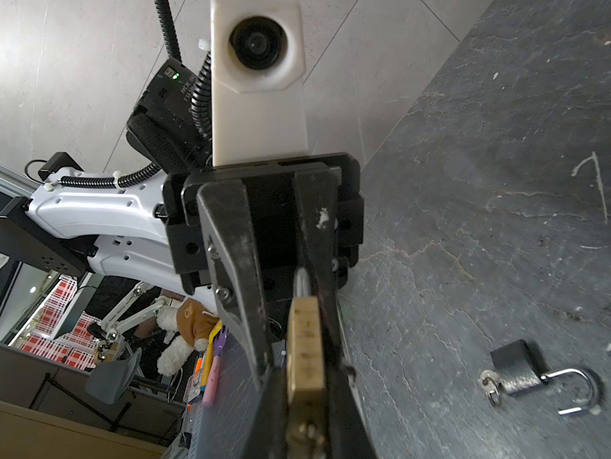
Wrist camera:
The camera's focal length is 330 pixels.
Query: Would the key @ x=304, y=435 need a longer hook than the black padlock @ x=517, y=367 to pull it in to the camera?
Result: no
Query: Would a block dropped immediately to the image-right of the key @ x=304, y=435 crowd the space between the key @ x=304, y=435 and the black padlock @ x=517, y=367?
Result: yes
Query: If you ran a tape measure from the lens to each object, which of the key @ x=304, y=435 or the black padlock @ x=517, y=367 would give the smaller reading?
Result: the key
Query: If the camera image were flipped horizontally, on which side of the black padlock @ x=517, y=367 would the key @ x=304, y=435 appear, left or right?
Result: right
